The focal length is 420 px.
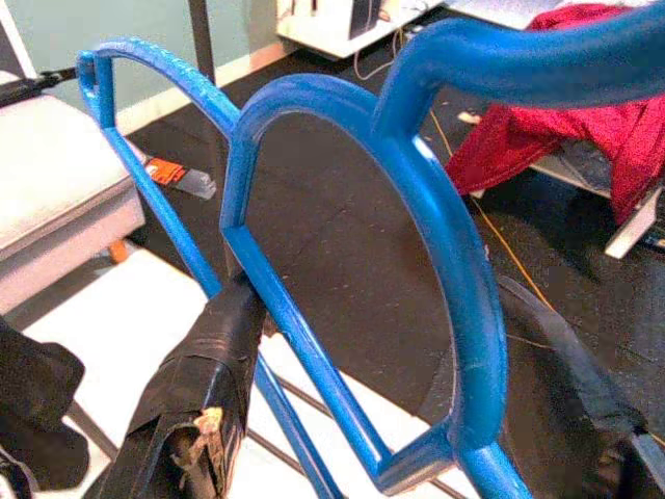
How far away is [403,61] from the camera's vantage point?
63 millimetres

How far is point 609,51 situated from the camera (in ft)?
0.205

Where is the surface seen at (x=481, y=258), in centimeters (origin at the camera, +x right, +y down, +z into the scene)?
(2.4, 0.2, 6.7)

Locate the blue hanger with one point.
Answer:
[343,312]

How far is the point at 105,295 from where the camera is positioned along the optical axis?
978 mm

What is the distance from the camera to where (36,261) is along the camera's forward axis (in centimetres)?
77.7

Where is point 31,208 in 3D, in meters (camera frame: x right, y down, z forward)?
(-0.519, -0.065, 0.719)

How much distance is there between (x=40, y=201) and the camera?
730mm

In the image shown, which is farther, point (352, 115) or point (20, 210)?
point (20, 210)

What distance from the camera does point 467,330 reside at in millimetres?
63

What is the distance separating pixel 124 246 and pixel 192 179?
303mm

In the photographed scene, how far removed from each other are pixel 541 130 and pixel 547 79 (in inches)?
40.41

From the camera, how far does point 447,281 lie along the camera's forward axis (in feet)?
0.222

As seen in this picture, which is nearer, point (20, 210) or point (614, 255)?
point (20, 210)

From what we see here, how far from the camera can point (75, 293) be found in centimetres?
97.6

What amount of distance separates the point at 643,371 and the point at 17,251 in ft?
4.321

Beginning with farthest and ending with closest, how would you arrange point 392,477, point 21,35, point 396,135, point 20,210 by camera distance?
point 21,35
point 20,210
point 392,477
point 396,135

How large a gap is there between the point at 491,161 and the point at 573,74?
1.113 meters
